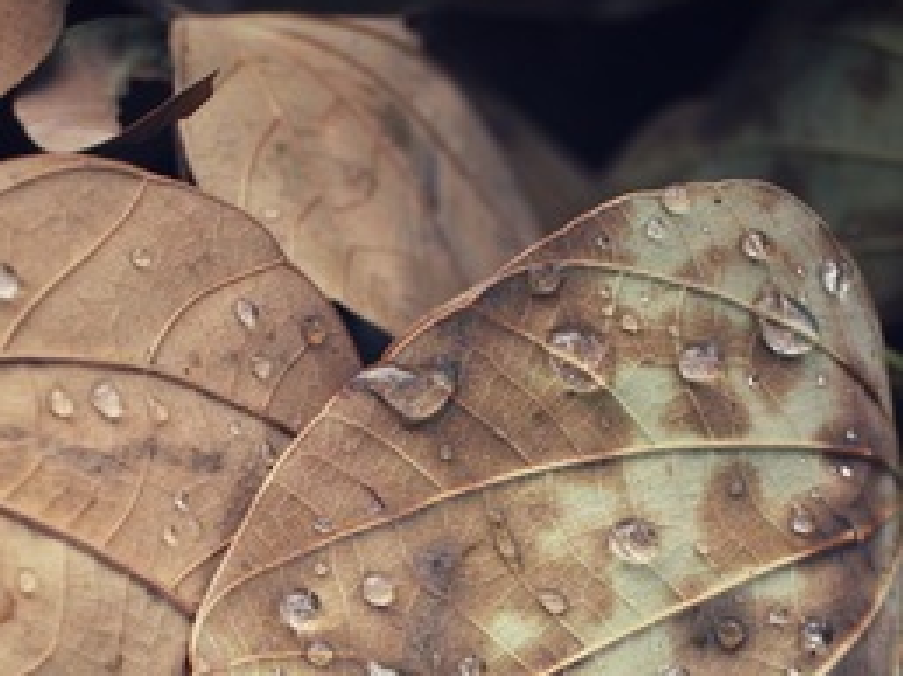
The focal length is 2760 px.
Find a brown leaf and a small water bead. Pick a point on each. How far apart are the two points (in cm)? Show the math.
Brown leaf: pixel (351, 155), depth ≈ 21.2 cm
Small water bead: pixel (411, 387), depth ≈ 18.6 cm
Difference across the image ≈ 2.1 cm
Depth difference = 21.2 - 18.6 = 2.6 cm
Distance = sqrt(difference across the image^2 + depth difference^2) = sqrt(2.1^2 + 2.6^2) = 3.3 cm
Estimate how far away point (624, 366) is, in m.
0.19
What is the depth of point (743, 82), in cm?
24.8
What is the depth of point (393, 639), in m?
0.18
